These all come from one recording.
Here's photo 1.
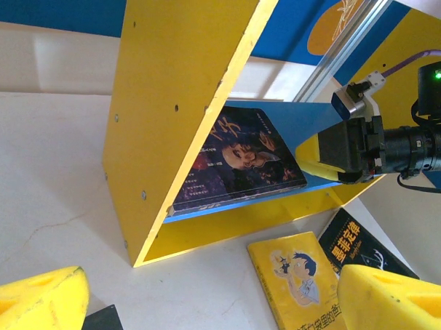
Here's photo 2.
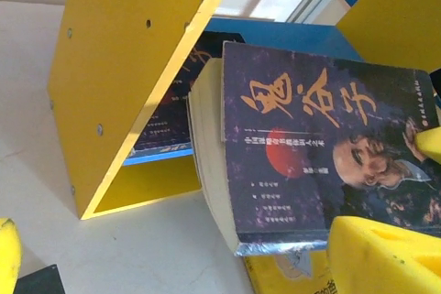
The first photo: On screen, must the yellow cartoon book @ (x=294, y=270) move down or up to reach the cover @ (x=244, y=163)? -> up
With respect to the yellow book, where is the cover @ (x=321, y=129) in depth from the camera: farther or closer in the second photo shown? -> closer
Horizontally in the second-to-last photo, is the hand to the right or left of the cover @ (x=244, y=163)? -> left
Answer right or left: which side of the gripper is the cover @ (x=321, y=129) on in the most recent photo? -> right
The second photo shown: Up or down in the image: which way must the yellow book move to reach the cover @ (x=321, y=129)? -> up
